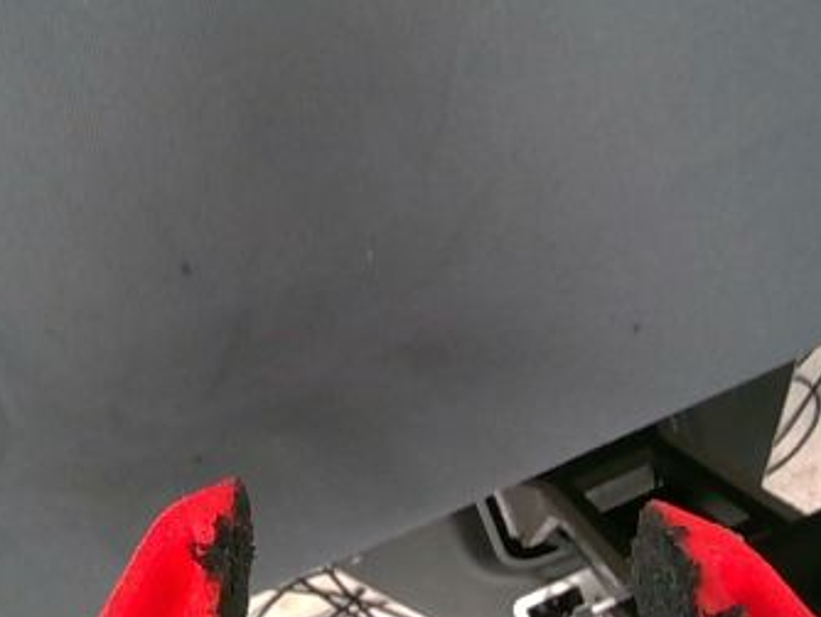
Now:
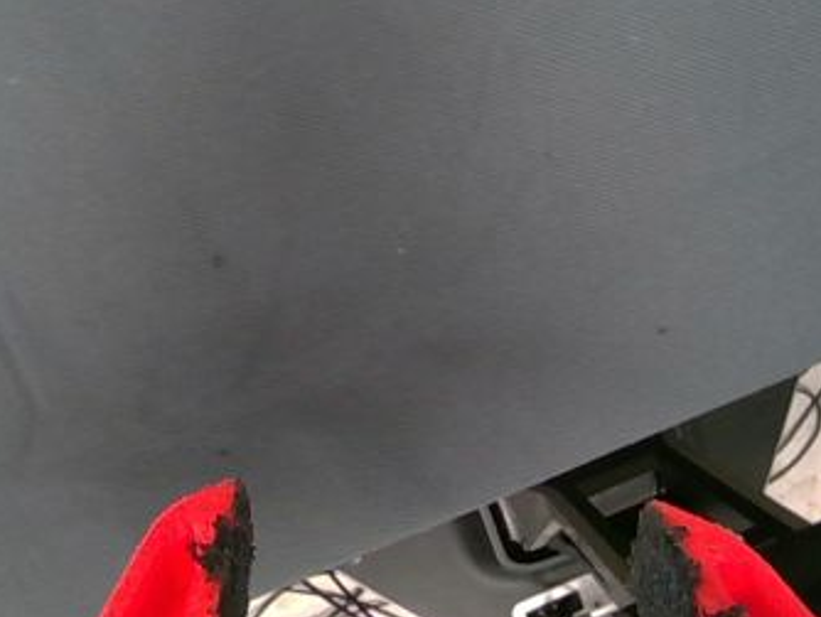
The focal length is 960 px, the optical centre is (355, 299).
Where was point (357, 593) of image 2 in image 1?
[358, 592]
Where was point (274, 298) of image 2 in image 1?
[243, 305]
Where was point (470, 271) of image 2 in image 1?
[441, 273]
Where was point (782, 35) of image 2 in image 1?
[748, 30]
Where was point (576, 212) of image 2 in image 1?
[545, 212]
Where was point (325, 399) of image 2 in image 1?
[299, 404]
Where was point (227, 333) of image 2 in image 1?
[197, 340]
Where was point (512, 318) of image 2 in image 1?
[484, 319]
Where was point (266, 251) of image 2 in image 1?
[234, 258]
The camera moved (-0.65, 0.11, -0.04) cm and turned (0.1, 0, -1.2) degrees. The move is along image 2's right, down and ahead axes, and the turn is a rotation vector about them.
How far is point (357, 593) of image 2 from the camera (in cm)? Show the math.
In image 1: (358, 592)
Lens distortion: small
Corrected for the turn = (358, 592) rotated by (-0.1, 0, 1.2) degrees = (352, 594)
Disparity in x = 352 - 357 = -5 px, too small to triangulate
Estimated depth ≈ 100.4 cm
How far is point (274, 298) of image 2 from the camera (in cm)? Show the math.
In image 1: (243, 305)
Lens distortion: small
Corrected for the turn = (243, 305) rotated by (-0.1, 0, 1.2) degrees = (243, 304)
Disparity in x = 243 - 274 = -31 px
Pixels from centre = 243 - 355 = -112 px
Depth = (focal length * move right - pixels from centre * move ahead) / disparity = (960 * (-0.65) - (-112) * (-0.04)) / (-31) = (-624 - 4.48) / (-31) = -628.48 / (-31) = 20.3 cm
